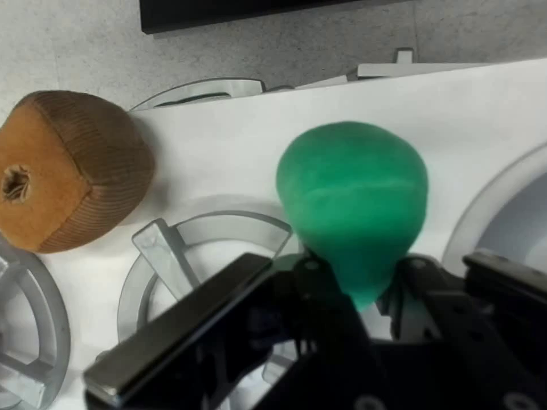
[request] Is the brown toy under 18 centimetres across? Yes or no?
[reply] yes
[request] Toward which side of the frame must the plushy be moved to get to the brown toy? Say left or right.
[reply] left
